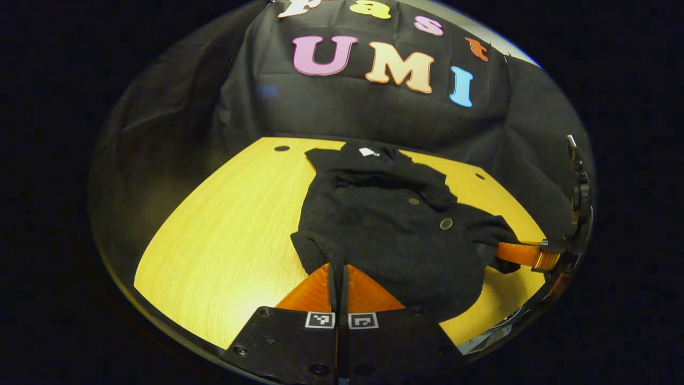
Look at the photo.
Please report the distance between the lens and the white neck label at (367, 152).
approximately 0.497 m

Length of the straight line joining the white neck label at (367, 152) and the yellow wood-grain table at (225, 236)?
approximately 0.444 m

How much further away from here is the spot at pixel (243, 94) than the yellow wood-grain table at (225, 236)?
approximately 0.385 m

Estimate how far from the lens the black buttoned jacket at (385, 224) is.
approximately 0.261 m

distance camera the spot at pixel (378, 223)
approximately 0.262 m

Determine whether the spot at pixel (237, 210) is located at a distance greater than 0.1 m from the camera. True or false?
true

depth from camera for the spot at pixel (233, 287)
approximately 0.145 m

